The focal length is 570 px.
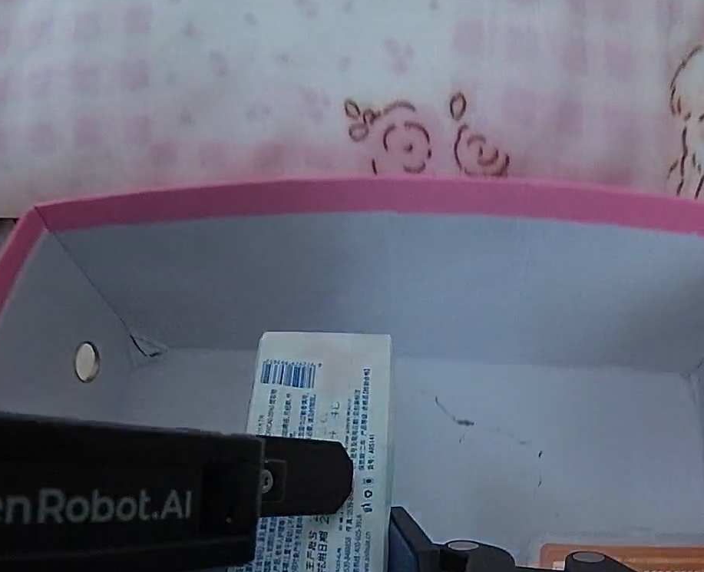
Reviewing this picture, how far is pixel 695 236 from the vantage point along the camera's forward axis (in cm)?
16.5

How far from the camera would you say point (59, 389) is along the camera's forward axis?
213mm

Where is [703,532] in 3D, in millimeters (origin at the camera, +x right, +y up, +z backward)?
(150, -93, -190)

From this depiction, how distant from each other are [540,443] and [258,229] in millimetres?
142

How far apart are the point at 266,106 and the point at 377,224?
0.362 ft

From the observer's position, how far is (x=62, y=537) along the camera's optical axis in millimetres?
51

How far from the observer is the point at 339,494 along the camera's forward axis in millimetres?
126

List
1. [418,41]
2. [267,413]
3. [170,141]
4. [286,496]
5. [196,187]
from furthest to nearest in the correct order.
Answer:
[170,141], [418,41], [196,187], [267,413], [286,496]

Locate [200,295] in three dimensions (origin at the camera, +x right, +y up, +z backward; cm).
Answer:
(-6.3, -0.3, -23.4)

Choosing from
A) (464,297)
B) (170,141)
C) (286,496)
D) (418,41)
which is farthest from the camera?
(170,141)

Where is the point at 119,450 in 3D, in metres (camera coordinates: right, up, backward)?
(-0.027, -0.019, -0.061)

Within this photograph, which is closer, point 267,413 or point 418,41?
point 267,413

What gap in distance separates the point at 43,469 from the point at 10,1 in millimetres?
284

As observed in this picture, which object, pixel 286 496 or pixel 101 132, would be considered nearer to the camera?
pixel 286 496

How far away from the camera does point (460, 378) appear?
0.247 metres

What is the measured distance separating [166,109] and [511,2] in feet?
0.551

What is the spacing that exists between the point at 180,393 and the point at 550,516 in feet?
0.578

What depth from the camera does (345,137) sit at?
0.862 feet

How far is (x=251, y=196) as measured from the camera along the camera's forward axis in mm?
185

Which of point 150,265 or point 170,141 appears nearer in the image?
point 150,265

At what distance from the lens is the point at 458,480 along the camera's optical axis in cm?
21.9

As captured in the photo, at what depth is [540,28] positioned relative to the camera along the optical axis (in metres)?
0.232

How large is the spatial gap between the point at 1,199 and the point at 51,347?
0.122 meters
